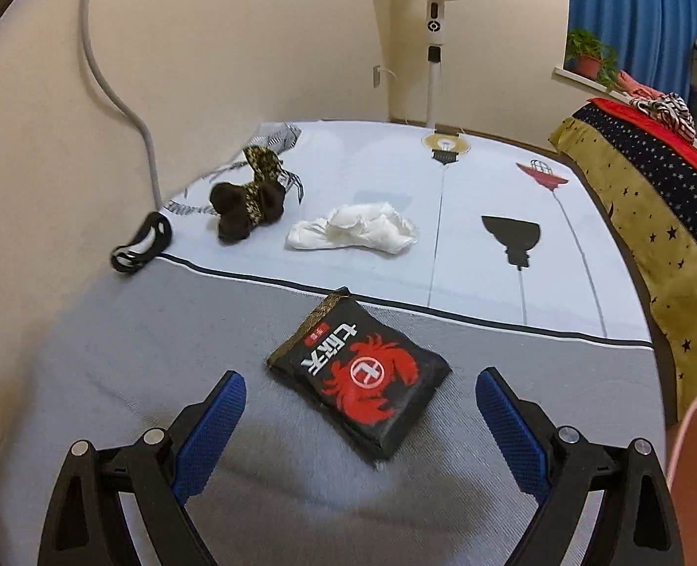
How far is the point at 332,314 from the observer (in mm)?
177

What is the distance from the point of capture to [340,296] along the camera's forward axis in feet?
0.615

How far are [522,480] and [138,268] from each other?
0.291 metres

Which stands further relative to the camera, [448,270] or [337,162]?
[337,162]

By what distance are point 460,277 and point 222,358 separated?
0.535 feet

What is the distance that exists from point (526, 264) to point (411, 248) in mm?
92

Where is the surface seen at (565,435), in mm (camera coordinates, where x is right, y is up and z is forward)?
(59, -41, 59)

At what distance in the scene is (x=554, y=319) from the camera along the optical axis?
167 mm

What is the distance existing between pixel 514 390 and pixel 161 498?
0.162m

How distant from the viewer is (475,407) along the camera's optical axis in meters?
0.135

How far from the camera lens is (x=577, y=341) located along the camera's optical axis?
0.153 m

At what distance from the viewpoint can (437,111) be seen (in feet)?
3.955

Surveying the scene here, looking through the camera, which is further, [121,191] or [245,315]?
[121,191]

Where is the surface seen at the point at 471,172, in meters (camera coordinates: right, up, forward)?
(0.138, 0.127, 0.308)

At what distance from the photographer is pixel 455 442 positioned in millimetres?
124

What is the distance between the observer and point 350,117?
82.5cm

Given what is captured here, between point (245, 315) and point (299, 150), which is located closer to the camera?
point (245, 315)
